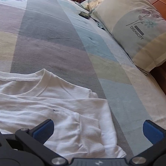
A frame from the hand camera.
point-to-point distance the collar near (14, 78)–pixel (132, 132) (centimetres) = 30
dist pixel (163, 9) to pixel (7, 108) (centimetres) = 114
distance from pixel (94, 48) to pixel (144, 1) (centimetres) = 53
